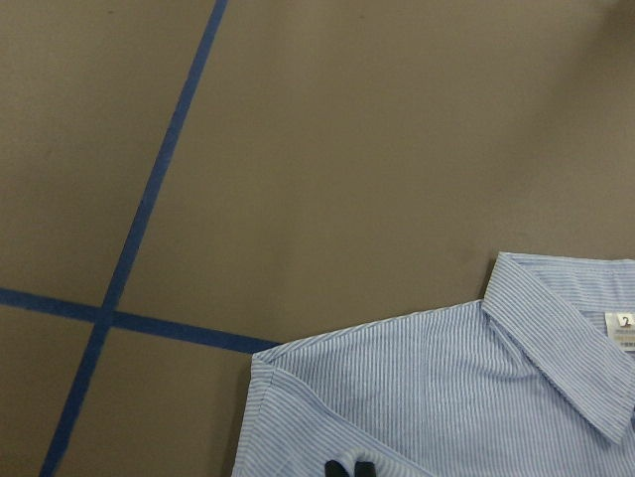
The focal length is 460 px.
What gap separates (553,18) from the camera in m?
0.404

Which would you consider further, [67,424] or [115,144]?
[115,144]

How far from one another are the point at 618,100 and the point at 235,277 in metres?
0.337

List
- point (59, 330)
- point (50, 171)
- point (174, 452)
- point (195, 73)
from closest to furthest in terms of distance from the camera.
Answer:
1. point (174, 452)
2. point (59, 330)
3. point (50, 171)
4. point (195, 73)

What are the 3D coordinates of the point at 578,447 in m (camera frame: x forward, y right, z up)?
(0.266, 0.151, -0.119)

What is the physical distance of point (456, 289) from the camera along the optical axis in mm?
303

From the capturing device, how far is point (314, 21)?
0.385 meters

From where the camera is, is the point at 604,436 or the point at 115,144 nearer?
the point at 604,436

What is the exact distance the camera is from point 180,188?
32.1 centimetres

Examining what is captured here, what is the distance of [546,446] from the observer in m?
0.265

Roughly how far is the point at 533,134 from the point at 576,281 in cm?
11.9

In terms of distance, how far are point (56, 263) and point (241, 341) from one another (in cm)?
13.0

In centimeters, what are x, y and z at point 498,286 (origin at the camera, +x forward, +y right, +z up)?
(30.0, 11.7, -3.0)

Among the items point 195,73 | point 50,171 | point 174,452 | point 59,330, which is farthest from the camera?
point 195,73

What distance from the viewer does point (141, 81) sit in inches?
13.87

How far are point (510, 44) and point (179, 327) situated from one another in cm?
34.8

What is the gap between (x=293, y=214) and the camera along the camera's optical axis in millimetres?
318

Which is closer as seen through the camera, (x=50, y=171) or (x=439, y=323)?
(x=439, y=323)

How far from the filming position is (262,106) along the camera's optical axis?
350 mm

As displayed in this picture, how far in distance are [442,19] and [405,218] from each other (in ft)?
0.637

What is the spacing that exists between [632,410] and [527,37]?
30.0 centimetres

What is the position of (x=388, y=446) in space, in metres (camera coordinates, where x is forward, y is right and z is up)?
(0.252, 0.039, -0.112)

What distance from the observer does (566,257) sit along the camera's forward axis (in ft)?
1.037
